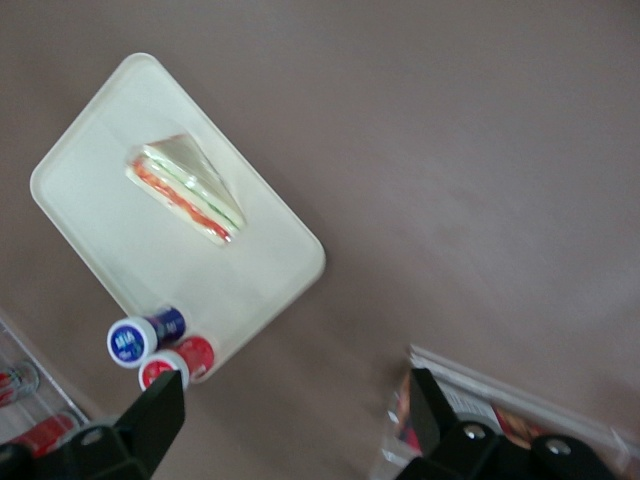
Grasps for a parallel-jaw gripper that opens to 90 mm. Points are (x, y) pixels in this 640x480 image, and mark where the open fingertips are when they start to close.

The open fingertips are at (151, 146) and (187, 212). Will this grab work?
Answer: No

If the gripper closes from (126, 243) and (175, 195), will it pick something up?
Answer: No

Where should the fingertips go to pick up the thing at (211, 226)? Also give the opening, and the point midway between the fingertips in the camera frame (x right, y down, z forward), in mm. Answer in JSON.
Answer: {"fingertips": [[134, 187], [178, 134]], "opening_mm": 83, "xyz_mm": [-192, -90, 437]}

